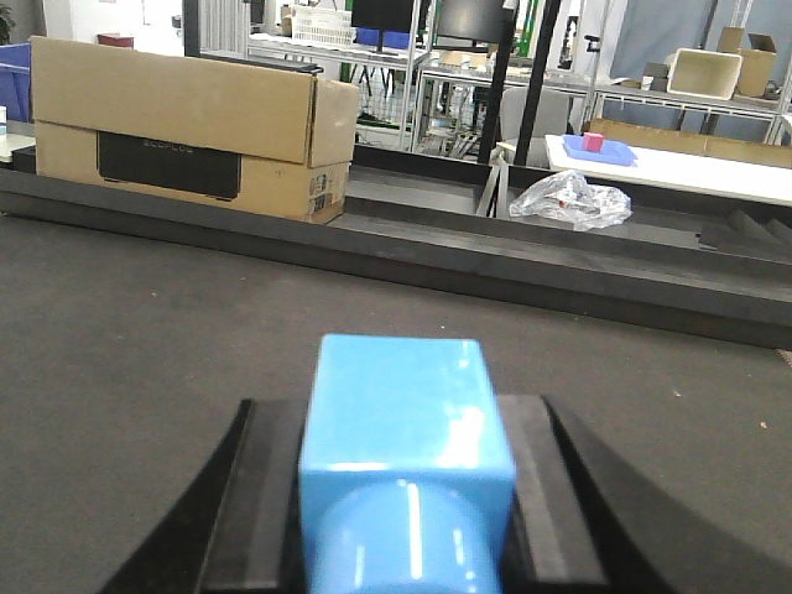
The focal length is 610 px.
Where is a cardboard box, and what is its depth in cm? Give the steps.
Position in the image: (238, 136)
Edges: (178, 198), (198, 59)
Apparent size = sqrt((198 - 178)**2 + (198 - 59)**2) = 140 px
Physical size ~ 21.2 cm
Distance = focal length * physical size / apparent size = 610 * 21.2 / 140 = 92.4 cm
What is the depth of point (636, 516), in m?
0.079
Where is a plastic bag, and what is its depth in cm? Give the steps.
Position in the image: (562, 197)
Edges: (527, 190), (632, 211)
Apparent size = sqrt((632 - 527)**2 + (211 - 190)**2) = 107 px
Physical size ~ 25.6 cm
Distance = focal length * physical size / apparent size = 610 * 25.6 / 107 = 145.9 cm
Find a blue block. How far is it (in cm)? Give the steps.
Position in the image: (408, 470)
Edges: (300, 464), (514, 464)
Apparent size = 514 - 300 = 214 px
Physical size ~ 2.9 cm
Distance = focal length * physical size / apparent size = 610 * 2.9 / 214 = 8.3 cm
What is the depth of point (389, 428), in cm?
8.9
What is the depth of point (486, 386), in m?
0.101
